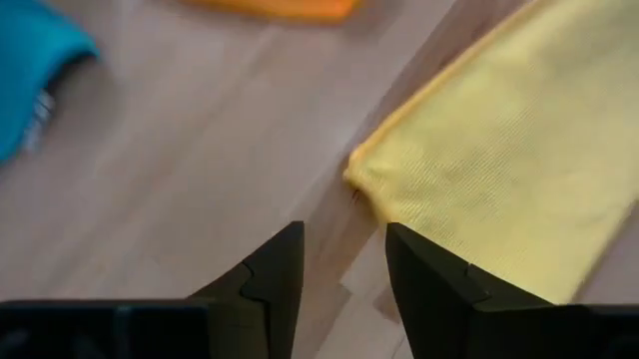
1. Depth reading at pixel (391, 140)? Say it as you would aloud.
twenty centimetres
2. How much farther off is pixel (567, 207) than pixel (152, 111)? Say it as you would aloud.
five centimetres
3. Say the depth of pixel (509, 179). Say it as you would aloud.
twenty-one centimetres
4. Could you work out the distance between pixel (230, 35) and pixel (509, 179)? Say it as you would aloud.
twenty centimetres
